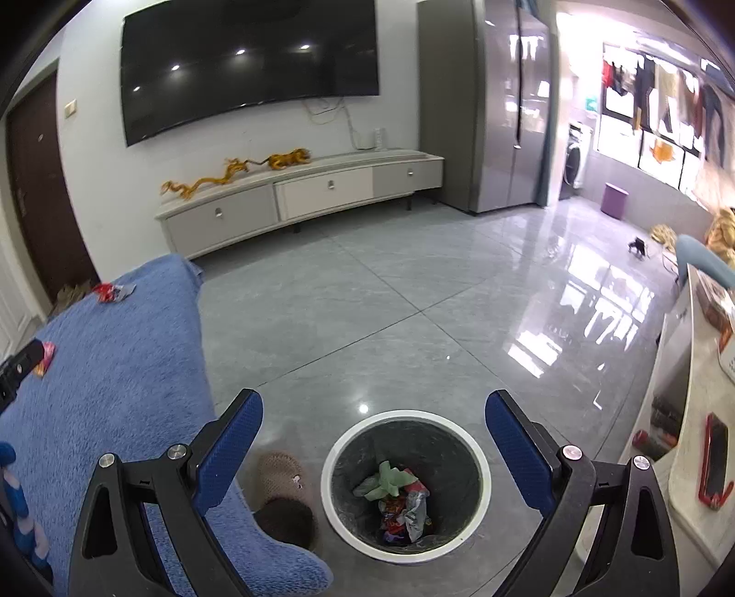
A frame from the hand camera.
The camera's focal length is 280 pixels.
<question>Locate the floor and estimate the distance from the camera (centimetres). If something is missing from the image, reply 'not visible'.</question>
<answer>(368,312), 104 cm</answer>
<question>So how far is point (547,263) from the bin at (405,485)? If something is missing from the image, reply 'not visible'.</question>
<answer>138 cm</answer>
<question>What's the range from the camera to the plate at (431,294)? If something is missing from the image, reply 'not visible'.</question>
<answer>not visible</answer>
